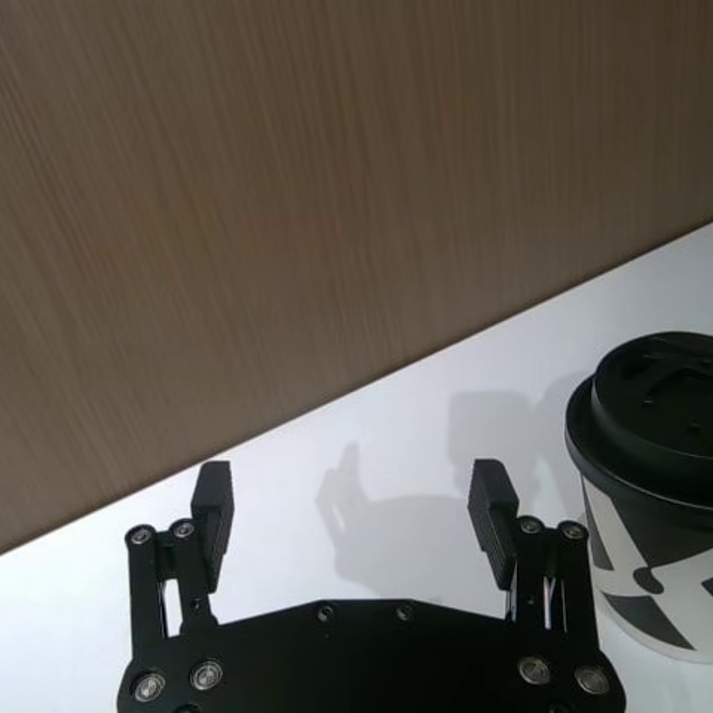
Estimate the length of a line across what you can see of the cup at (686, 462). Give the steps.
Physical size ≈ 12.4 cm
Edge pixels: (686, 331), (686, 660)
Size in pixels = 660 - 331 = 329 px
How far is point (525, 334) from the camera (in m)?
0.452
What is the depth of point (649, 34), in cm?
43.6
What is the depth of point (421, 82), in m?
0.371
